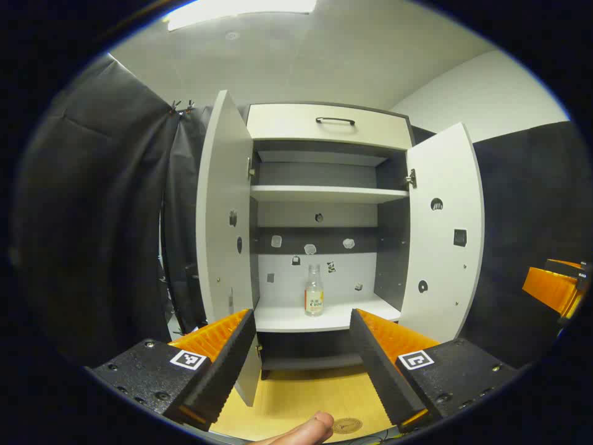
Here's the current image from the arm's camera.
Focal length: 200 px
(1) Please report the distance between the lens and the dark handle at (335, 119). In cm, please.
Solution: Estimated at 47.2 cm.
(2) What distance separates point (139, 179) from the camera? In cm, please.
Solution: Estimated at 57.7 cm.
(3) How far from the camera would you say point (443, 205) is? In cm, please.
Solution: About 35.8 cm.
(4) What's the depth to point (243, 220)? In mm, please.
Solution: Maybe 421 mm.
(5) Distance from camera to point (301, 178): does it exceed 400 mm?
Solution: yes
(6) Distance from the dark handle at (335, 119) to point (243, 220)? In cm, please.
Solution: Roughly 39.2 cm.
